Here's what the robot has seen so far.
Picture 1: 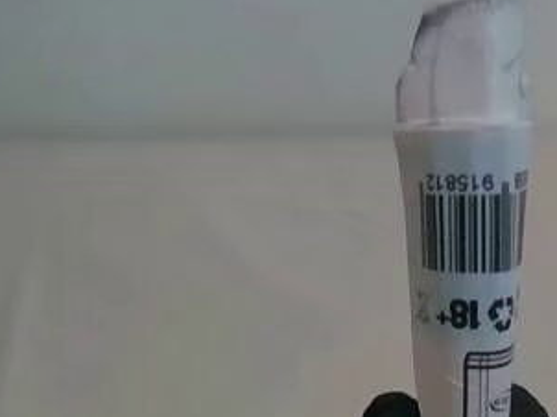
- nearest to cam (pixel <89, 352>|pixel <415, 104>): pixel <415, 104>
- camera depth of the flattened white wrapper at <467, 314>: 68mm
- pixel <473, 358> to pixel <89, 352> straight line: 495mm
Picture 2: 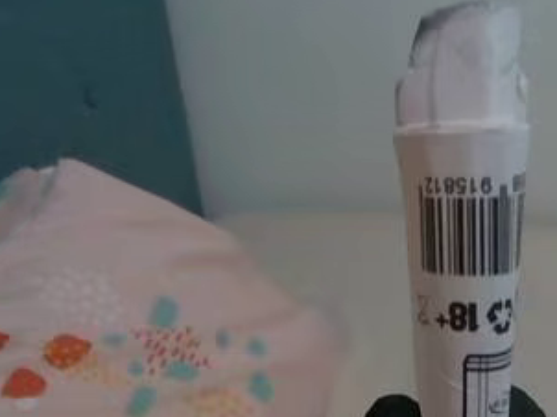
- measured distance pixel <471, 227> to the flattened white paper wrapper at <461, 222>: 1mm
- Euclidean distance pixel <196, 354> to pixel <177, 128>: 508mm
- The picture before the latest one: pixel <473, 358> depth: 68mm
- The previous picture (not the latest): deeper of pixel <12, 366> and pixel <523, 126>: pixel <12, 366>
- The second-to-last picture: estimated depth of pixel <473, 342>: 68mm
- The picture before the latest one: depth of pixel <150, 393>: 495mm
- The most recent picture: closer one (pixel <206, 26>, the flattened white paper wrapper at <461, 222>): the flattened white paper wrapper at <461, 222>
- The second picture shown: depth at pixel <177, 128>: 1038mm
